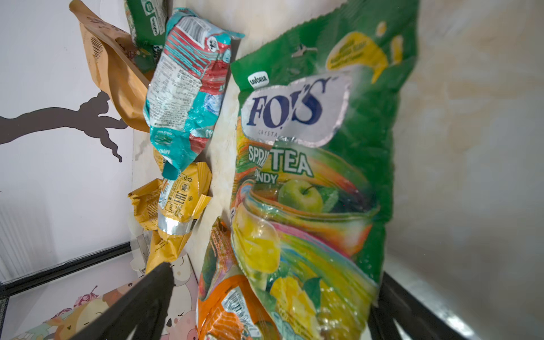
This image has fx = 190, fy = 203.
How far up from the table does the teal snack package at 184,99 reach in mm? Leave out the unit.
59

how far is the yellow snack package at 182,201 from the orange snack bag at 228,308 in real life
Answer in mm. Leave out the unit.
113

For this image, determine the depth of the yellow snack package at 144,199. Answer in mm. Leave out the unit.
283

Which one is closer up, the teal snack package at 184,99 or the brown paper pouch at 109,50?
teal snack package

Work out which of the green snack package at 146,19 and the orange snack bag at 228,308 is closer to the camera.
orange snack bag

